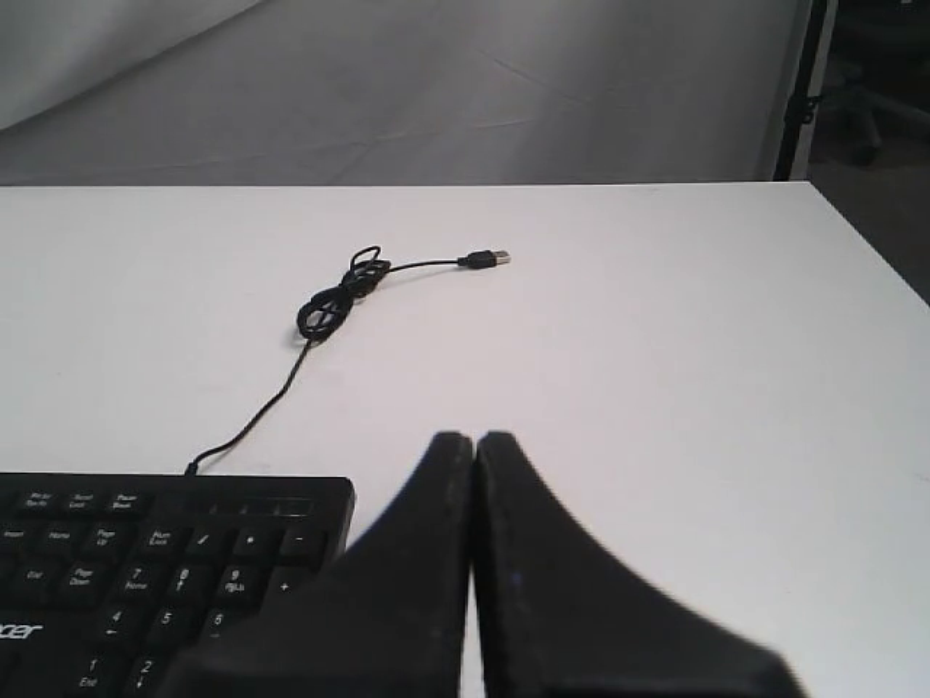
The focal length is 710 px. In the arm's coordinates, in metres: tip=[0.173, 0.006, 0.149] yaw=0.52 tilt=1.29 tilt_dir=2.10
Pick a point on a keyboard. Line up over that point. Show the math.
Keyboard: at (127, 570)
Going straight down, the gripper lands: below the image
Offset right in the image ≈ -0.131 m
Offset up in the image ≈ 0.088 m
Image right, in the arm's axes = (cos(yaw), sin(yaw)) = (cos(0.52), sin(0.52)) = (0.868, 0.497)
Image up, in the arm's axes = (-sin(yaw), cos(yaw)) = (-0.497, 0.868)
Move = offset right × image right + offset up × image up = -0.131 × (0.868, 0.497) + 0.088 × (-0.497, 0.868) = (-0.157, 0.011) m
Goal = tip + move = (0.173, 0.006) + (-0.157, 0.011) = (0.016, 0.017) m
Length of the move = √((-0.157)² + 0.011²) = 0.157 m
Lined up already (within 0.02 m)? 0.157 ≥ 0.02, so no
